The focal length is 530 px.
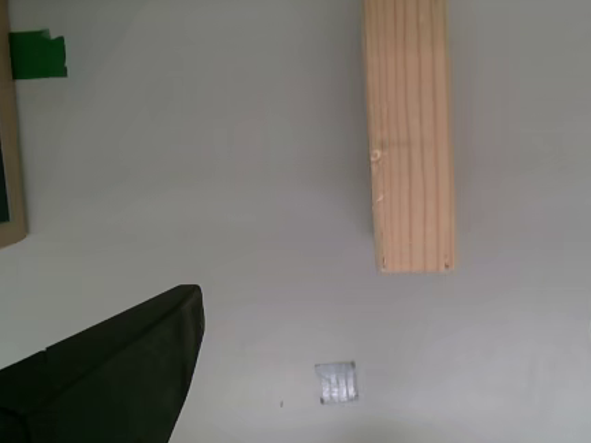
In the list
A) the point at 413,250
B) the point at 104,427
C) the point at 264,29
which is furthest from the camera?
the point at 264,29

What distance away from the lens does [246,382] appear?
0.330m

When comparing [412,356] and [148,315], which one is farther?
[412,356]

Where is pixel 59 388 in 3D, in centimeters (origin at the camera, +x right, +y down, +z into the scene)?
(-2.8, 2.0, 6.8)

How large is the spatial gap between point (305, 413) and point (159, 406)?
25.4cm

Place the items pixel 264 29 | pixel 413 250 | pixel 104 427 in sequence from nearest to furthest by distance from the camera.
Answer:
pixel 104 427 → pixel 413 250 → pixel 264 29

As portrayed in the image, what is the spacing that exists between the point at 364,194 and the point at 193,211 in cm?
9.9

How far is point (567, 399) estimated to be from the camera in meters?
0.301

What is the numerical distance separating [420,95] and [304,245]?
11.9 centimetres

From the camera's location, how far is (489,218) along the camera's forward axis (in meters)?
0.289

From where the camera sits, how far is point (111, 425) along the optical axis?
78 mm

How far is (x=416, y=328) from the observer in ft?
1.009

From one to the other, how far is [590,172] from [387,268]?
136 millimetres

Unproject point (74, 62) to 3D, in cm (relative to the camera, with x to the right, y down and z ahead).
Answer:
(-12.3, -9.0, 30.9)

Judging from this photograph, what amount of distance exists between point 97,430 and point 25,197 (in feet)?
0.952

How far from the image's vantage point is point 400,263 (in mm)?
237

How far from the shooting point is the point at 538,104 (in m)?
0.274

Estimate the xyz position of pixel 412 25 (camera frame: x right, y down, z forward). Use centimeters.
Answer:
(4.9, -8.3, 21.8)

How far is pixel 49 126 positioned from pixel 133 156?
0.052 metres

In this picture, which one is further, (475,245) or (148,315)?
(475,245)

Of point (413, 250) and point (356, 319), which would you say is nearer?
point (413, 250)

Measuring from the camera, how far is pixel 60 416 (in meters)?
0.067

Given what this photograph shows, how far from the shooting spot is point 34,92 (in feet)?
1.040
